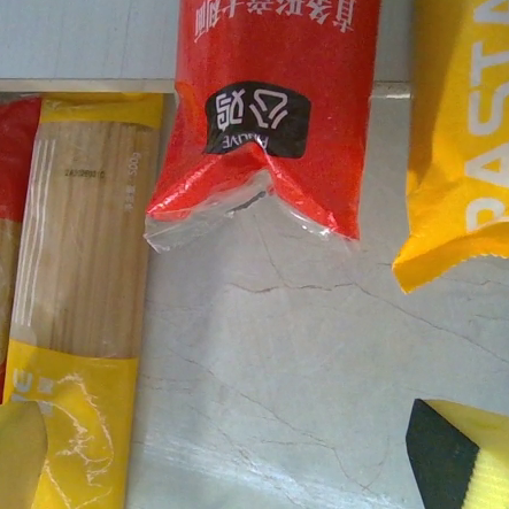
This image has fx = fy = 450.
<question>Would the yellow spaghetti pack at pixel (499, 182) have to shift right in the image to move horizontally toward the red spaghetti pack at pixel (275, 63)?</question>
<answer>No.</answer>
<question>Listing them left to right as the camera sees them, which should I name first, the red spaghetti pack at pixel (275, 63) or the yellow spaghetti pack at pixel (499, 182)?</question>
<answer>The red spaghetti pack.</answer>
